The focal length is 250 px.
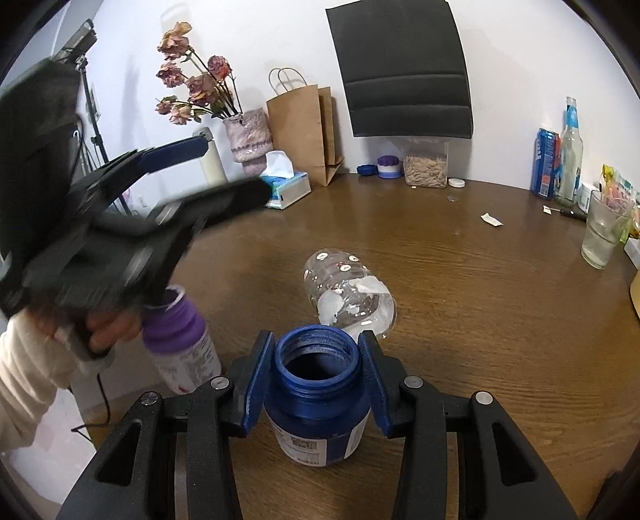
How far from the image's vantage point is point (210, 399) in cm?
6.8

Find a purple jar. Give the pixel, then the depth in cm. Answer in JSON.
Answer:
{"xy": [178, 336], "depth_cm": 16.3}

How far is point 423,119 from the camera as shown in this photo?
0.366 m

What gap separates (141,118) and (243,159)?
3.000ft

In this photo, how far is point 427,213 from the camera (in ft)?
1.292

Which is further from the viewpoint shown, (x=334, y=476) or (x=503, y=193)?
(x=503, y=193)

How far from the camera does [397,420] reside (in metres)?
0.064

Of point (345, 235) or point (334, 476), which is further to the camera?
point (345, 235)

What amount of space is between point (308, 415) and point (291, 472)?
10.1 cm

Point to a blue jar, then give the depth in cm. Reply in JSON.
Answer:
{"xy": [318, 394], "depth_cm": 9.6}

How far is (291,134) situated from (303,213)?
26.7 cm

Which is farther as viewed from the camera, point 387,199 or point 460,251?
point 387,199

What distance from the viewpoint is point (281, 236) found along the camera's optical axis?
1.414ft

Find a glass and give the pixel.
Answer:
(604,232)

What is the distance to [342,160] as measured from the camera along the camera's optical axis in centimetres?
64.3

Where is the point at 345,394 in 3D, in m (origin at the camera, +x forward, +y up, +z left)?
(0.102, -0.055, -0.013)

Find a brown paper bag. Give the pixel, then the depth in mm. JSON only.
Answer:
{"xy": [304, 128], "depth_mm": 544}

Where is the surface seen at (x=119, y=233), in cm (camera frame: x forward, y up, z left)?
(7.1, 1.5, 7.5)

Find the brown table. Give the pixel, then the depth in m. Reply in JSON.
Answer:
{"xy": [480, 320], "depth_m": 0.211}

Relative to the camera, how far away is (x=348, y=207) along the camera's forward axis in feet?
1.531

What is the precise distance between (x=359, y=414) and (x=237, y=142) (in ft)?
2.367

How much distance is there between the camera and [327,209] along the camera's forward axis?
18.86 inches

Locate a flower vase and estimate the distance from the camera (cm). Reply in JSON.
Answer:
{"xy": [248, 136], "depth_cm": 60.3}
